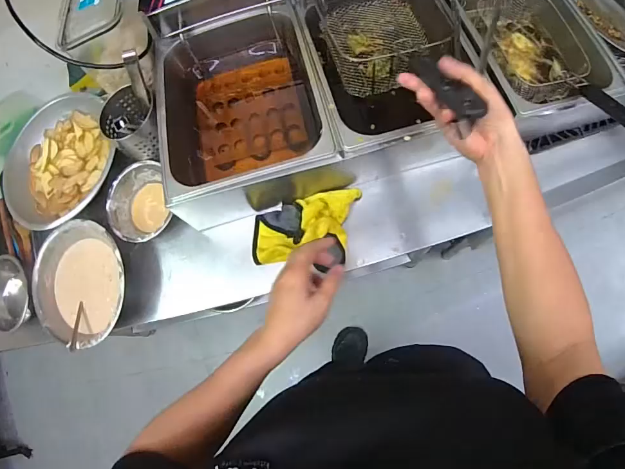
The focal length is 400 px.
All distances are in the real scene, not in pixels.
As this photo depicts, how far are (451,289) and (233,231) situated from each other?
40.10 inches

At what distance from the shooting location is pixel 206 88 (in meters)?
0.727

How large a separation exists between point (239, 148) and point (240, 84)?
137 millimetres

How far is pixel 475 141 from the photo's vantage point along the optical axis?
0.379 m

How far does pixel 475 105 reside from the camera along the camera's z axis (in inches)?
13.55

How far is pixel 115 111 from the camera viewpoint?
0.673 metres

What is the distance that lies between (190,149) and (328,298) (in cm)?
41.4

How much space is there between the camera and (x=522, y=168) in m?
0.351

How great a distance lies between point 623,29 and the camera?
0.591 metres

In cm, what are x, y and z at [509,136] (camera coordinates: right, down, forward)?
(19.7, -9.6, 35.4)

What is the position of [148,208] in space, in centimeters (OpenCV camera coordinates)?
(-32.1, -4.6, 72.3)

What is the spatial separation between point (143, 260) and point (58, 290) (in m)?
0.203

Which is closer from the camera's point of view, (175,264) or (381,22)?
(381,22)

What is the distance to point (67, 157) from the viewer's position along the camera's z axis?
74.2 cm

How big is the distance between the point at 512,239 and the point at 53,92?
3.594 feet

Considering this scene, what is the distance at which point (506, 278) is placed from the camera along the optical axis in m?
0.362

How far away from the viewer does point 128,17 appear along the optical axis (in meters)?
0.617

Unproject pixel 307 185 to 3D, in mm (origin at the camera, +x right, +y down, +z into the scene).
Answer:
(-9, -83, 671)

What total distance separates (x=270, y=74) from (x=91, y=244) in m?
0.481
